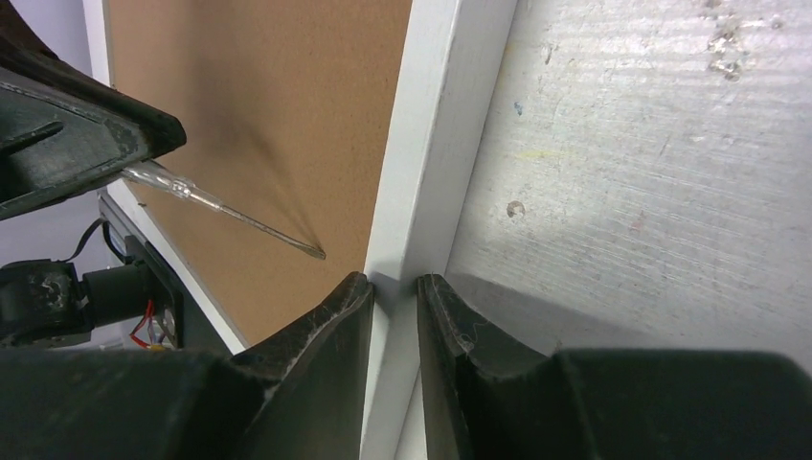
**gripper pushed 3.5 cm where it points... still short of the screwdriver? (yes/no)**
yes

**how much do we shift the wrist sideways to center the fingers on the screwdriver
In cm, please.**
About 11.1 cm to the left.

